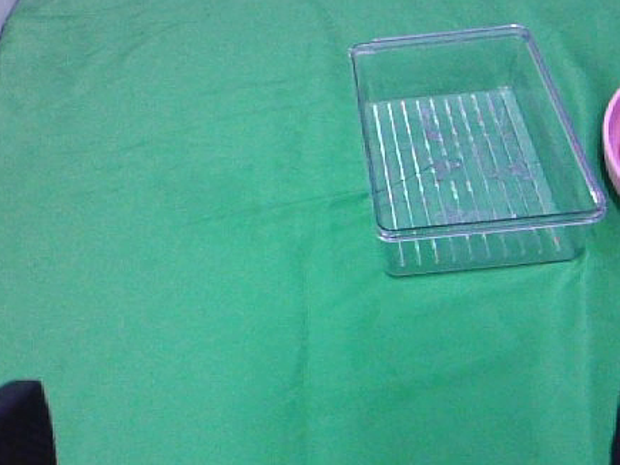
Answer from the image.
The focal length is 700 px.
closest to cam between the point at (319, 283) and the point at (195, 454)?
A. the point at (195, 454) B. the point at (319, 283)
A
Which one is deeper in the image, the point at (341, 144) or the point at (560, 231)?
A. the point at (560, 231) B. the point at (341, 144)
B
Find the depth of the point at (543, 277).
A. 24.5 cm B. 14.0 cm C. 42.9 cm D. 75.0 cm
C
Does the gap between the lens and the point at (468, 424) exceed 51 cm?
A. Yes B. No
B
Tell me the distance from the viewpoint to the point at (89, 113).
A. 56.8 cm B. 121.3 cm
A
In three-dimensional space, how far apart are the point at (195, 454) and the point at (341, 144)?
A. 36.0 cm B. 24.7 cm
B
